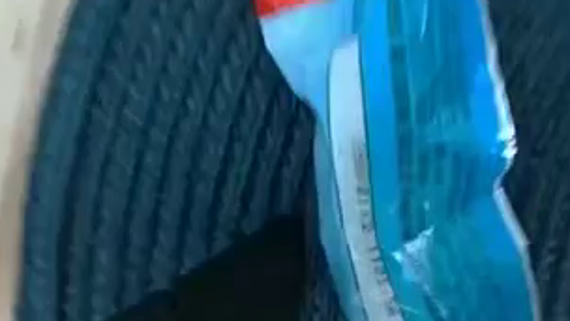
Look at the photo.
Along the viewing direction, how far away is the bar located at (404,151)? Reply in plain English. It's 0.089 m away.
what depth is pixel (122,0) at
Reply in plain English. It's 0.115 m away.
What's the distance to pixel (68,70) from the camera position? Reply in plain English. 0.117 m, roughly.
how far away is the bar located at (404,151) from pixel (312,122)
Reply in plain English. Looks like 0.030 m.
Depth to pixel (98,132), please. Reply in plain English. Roughly 0.118 m.
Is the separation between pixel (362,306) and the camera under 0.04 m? No.
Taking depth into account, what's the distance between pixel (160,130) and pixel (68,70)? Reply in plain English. Best guess: 0.019 m.
